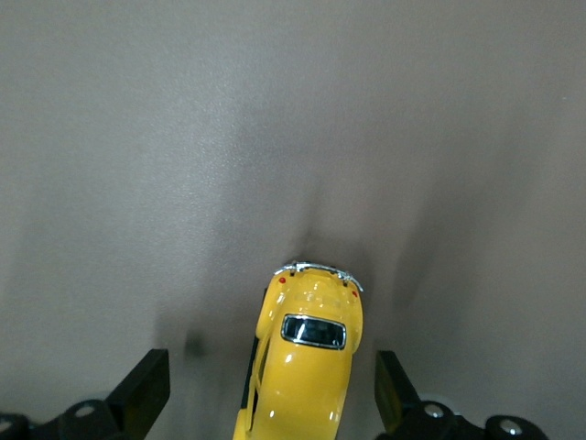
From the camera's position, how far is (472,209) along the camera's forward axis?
0.547 ft

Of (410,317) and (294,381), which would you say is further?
(410,317)

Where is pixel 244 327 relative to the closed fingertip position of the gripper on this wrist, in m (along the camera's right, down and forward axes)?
(-0.014, -0.013, 0.004)

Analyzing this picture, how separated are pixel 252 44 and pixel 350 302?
0.392 ft

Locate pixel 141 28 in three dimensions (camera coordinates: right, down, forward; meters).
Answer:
(-0.068, -0.086, 0.156)

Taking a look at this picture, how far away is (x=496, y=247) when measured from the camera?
0.169 metres

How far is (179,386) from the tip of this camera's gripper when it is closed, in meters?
0.048

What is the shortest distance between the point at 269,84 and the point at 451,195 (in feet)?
0.323

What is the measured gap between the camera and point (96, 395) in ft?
0.554

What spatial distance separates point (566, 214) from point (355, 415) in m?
0.141

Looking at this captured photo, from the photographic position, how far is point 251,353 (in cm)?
16.6

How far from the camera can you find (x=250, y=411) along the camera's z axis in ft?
0.449

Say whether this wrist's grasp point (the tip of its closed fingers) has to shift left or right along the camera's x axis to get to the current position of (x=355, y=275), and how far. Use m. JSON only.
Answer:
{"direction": "right", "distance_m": 0.039}

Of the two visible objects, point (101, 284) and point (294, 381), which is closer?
point (294, 381)

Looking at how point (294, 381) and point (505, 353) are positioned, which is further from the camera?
point (505, 353)

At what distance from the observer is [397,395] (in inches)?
4.56

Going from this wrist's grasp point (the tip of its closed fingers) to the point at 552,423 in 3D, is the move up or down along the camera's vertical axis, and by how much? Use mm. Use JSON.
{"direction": "down", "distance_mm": 38}

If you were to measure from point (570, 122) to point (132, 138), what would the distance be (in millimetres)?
203

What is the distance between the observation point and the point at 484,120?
0.536ft

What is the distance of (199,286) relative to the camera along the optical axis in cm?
16.6

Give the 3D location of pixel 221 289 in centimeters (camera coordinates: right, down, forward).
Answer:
(-3.5, 3.1, 16.7)

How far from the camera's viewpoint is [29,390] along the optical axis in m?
0.168

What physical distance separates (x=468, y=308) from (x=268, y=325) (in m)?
0.099

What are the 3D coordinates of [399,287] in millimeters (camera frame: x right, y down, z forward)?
(49, 30, 169)

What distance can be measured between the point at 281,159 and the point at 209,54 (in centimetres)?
5.7
